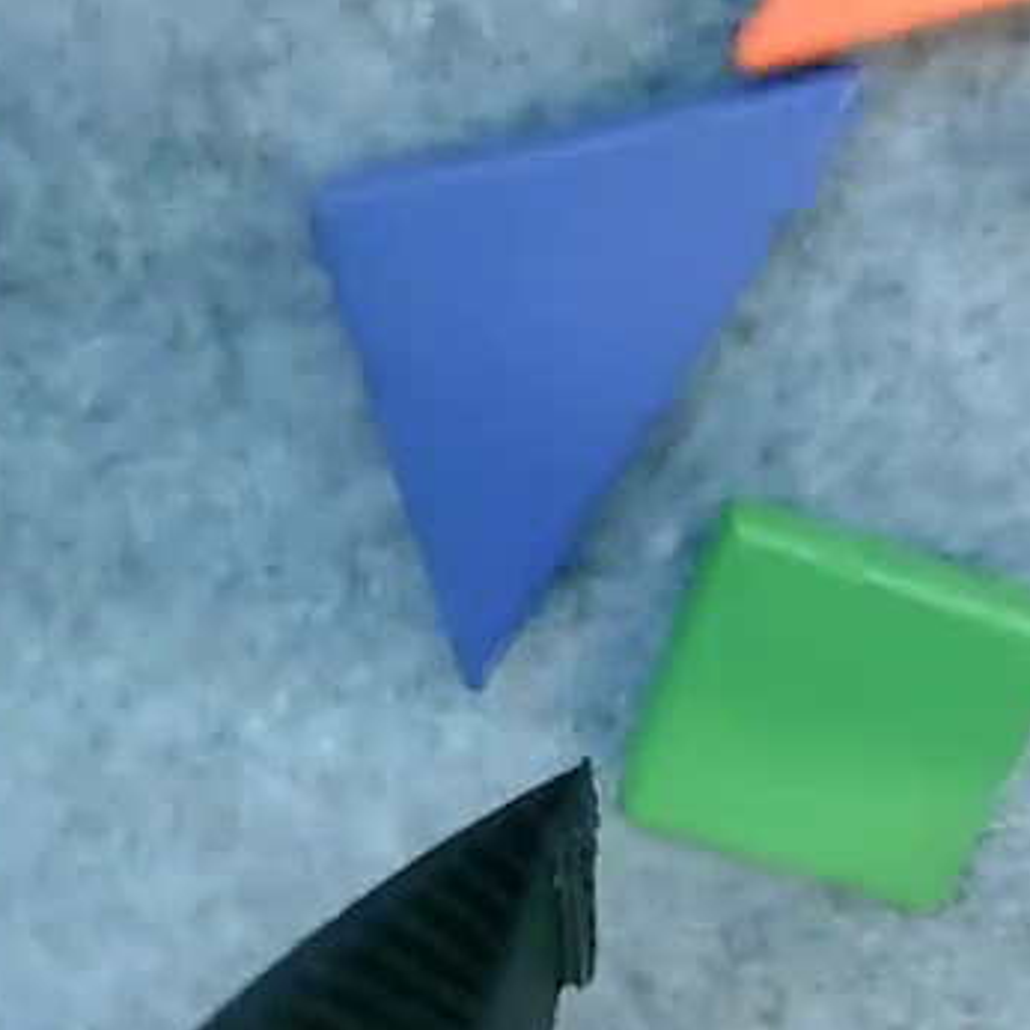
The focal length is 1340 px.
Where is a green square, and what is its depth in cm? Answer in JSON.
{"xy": [849, 707], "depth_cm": 12.8}
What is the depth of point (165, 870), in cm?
14.9
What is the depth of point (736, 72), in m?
0.112
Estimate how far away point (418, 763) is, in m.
0.143
